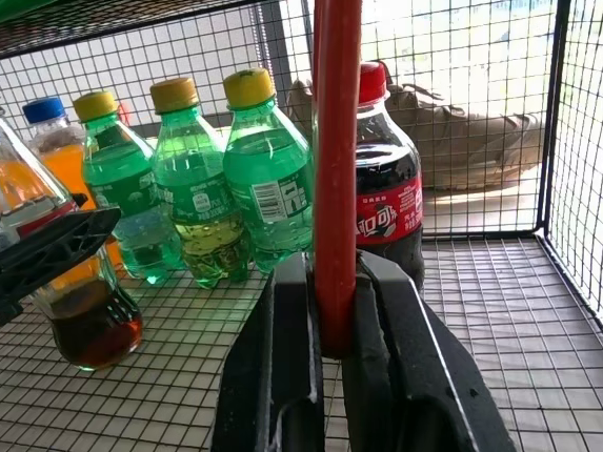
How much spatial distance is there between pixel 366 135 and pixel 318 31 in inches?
6.11

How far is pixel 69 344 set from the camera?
263mm

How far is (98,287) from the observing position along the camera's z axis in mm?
267

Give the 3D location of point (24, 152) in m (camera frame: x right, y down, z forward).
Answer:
(-0.174, -0.046, 0.253)

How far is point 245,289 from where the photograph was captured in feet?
1.095

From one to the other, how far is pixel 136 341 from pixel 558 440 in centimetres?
24.8

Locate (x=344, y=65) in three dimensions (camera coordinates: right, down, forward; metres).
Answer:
(0.007, -0.026, 0.067)

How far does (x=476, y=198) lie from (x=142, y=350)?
0.324 m

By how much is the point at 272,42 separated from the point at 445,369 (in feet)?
2.711

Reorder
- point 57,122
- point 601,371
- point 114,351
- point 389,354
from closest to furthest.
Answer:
point 389,354 < point 601,371 < point 114,351 < point 57,122

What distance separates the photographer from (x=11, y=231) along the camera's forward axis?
24.1cm

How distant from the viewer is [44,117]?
0.329m

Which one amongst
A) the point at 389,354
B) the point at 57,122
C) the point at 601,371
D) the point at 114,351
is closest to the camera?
the point at 389,354

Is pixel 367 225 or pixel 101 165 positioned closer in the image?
pixel 367 225

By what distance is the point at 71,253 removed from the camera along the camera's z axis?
216mm

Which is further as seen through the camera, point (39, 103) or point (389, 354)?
point (39, 103)

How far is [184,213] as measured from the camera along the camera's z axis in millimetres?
299

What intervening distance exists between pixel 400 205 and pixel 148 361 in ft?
0.636

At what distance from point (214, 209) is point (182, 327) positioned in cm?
9.0

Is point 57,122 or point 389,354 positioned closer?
point 389,354

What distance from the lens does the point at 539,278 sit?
28.7 cm

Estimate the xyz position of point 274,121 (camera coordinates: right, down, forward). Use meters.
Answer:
(-0.018, -0.068, 0.268)

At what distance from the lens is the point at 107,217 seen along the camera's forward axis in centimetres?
23.1
